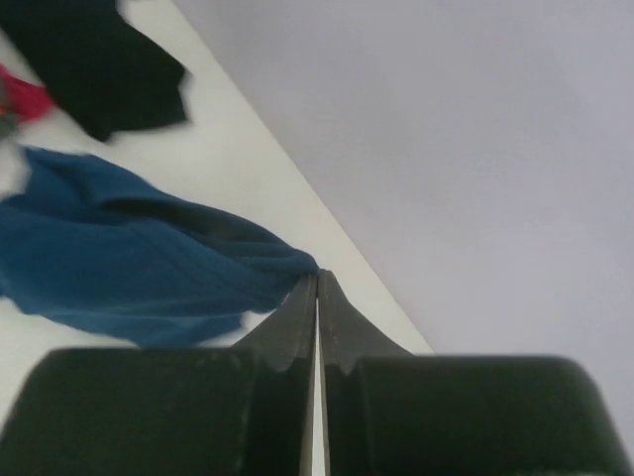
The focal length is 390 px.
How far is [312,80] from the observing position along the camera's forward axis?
57.7 cm

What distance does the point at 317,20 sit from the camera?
0.52 meters

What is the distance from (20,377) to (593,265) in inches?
25.21

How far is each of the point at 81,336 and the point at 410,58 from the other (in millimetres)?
510

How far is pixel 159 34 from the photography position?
0.67m

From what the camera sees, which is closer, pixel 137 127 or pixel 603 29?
pixel 603 29

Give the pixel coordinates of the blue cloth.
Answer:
[129, 263]

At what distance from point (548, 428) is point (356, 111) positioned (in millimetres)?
557

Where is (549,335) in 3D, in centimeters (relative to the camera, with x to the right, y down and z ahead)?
(30.5, 12.2, 50.5)

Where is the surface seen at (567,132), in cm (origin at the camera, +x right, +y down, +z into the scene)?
(24.9, -11.0, 38.2)

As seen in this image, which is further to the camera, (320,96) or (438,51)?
(320,96)

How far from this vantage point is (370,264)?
68.3cm

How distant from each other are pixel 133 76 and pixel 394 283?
528mm

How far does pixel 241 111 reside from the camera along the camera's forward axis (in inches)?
27.05

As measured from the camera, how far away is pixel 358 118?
1.813 feet

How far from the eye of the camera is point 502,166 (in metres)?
0.44

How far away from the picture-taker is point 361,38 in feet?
1.60

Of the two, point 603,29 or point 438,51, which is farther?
point 438,51
